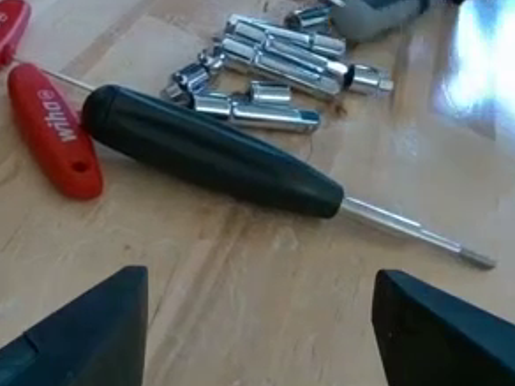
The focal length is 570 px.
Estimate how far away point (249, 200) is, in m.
0.25
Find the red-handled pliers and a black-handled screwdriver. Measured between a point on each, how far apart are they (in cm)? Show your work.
Red-handled pliers: pixel (18, 85), depth ≈ 25.7 cm
Black-handled screwdriver: pixel (217, 157), depth ≈ 24.5 cm
Gap in the image plane ≈ 9.5 cm
Depth gap = 25.7 - 24.5 = 1.2 cm
Distance = sqrt(gap in the image plane^2 + depth gap^2) = sqrt(9.5^2 + 1.2^2) = 9.6 cm
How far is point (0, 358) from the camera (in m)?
0.07
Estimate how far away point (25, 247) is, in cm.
22.0
